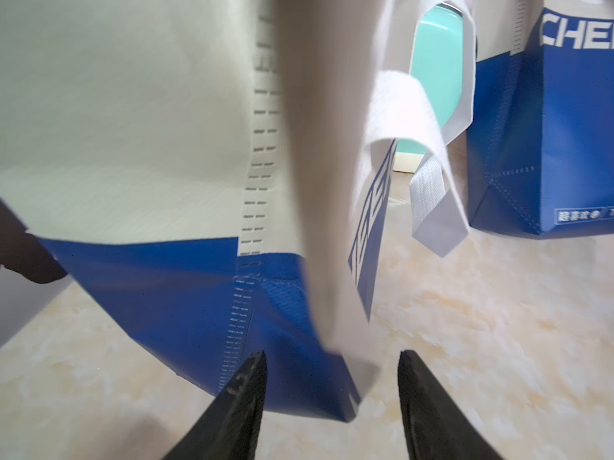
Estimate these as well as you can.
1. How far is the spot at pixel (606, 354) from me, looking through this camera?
Relative to the camera, the spot at pixel (606, 354) sits at a depth of 0.223m.
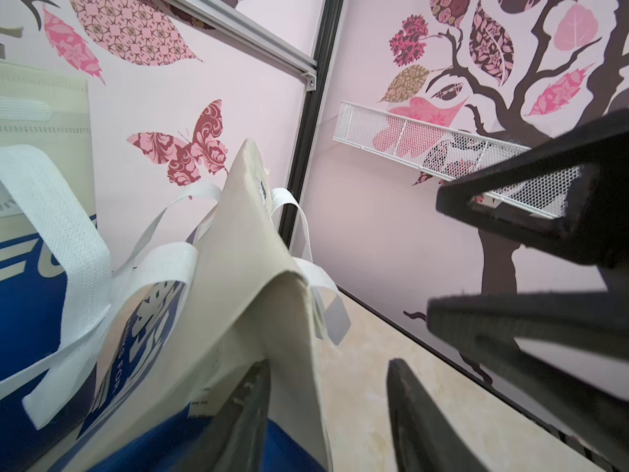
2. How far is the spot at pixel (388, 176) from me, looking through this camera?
Relative to the camera, the spot at pixel (388, 176) sits at a depth of 0.570m.
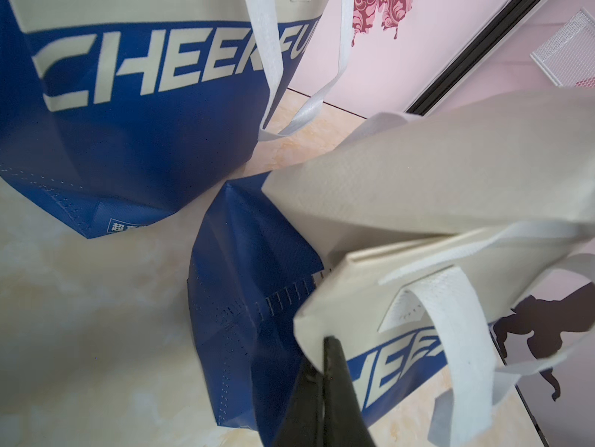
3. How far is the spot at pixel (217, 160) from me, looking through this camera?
Relative to the camera, the spot at pixel (217, 160) sits at a depth of 0.233m.
